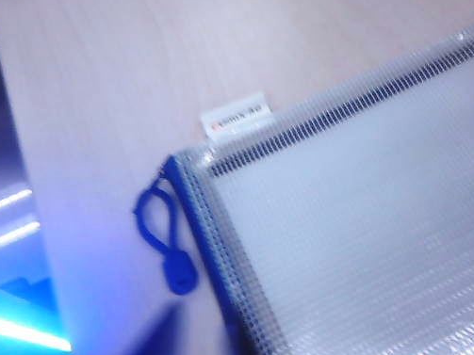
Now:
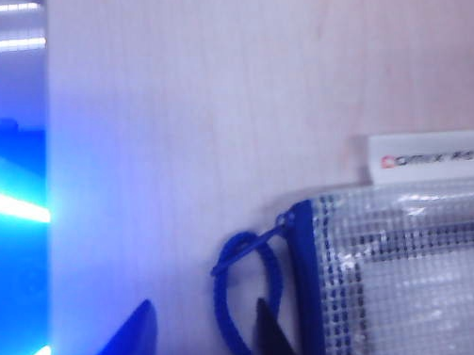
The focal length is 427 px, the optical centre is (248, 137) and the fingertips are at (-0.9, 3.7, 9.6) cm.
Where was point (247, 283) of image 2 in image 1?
[156, 215]
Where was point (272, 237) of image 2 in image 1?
[159, 181]
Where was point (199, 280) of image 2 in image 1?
[129, 222]
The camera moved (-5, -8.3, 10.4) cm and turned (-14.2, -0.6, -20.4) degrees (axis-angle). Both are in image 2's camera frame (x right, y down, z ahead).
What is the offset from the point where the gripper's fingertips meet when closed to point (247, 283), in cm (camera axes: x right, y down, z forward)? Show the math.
Match in image 1: (156, 215)
Lens distortion: small
Without the rotation = (156, 215) rotated by (14.2, 0.6, 20.4) degrees = (158, 75)
Shift in y = 75 − 283 = -208 px
Pixels from centre = 75 − 137 = -62 px
Depth = (focal length × move down − pixels from centre × move ahead) / shift = (427 × (-8.3) − (-62) × 10.4) / (-208) = (-3544.1 − (-644.8)) / (-208) = -2899.3 / (-208) = 13.9 cm
Right of the camera = (x − centre x) × depth / focal length = (247 − 248) × 13.9 / 427 = 0.0 cm
Down from the camera = (y − centre y) × depth / focal length = (283 − 137) × 13.9 / 427 = 4.8 cm
From the fingertips = (right, down, depth) − fingertips = (0.0, 4.8, 13.9) − (-0.9, 3.7, 9.6) = (0.9, 1.1, 4.3) cm
Between the fingers? no
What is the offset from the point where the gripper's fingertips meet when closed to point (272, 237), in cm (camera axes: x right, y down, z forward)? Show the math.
Match in image 1: (159, 181)
Lens distortion: small
Without the rotation = (159, 181) rotated by (14.2, 0.6, 20.4) degrees = (171, 43)
Shift in y = 43 − 237 = -194 px
Pixels from centre = 43 − 137 = -94 px
Depth = (focal length × move down − pixels from centre × move ahead) / shift = (427 × (-8.3) − (-94) × 10.4) / (-194) = (-3544.1 − (-977.6)) / (-194) = -2566.5 / (-194) = 13.2 cm
Right of the camera = (x − centre x) × depth / focal length = (272 − 248) × 13.2 / 427 = 0.7 cm
Down from the camera = (y − centre y) × depth / focal length = (237 − 137) × 13.2 / 427 = 3.1 cm
From the fingertips = (right, down, depth) − fingertips = (0.7, 3.1, 13.2) − (-0.9, 3.7, 9.6) = (1.6, -0.6, 3.6) cm
Between the fingers? no
